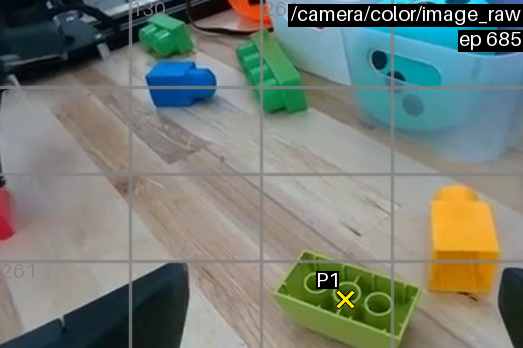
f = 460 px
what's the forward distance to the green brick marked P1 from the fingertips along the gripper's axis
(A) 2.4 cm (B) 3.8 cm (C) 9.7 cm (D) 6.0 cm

(C)

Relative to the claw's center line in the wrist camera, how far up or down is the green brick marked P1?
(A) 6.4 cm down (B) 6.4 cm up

(A)

